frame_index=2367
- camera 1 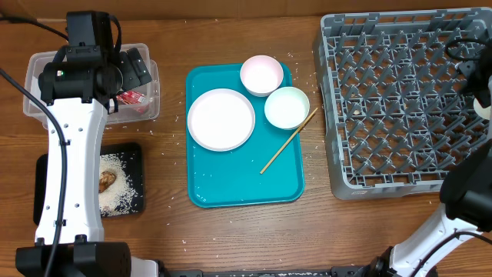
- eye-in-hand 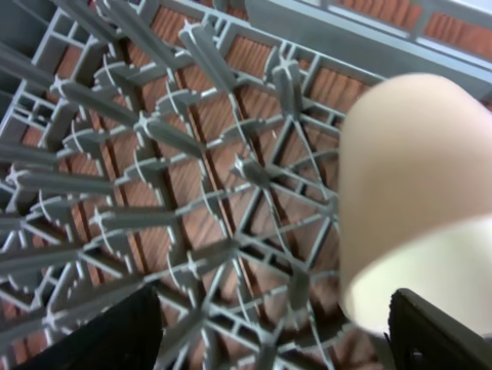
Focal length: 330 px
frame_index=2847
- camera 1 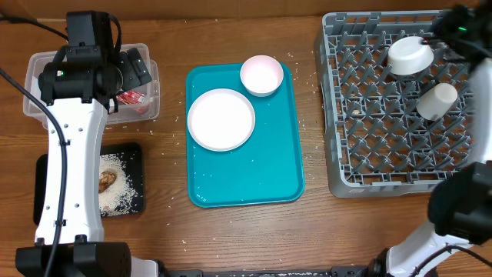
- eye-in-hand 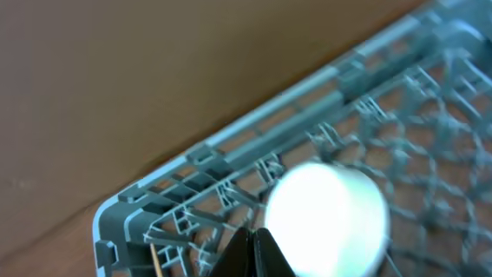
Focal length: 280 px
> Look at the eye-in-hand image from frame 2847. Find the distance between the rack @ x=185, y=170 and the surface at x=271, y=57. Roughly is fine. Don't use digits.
eighteen centimetres
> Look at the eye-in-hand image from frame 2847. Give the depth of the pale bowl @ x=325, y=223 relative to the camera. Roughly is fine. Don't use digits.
twenty-four centimetres
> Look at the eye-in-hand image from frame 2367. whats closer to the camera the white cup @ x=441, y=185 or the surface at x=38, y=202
the white cup @ x=441, y=185
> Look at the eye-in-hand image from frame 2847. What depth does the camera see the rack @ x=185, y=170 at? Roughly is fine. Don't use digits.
thirty-four centimetres
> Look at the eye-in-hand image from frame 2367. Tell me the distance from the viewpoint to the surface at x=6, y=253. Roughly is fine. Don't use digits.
twenty centimetres
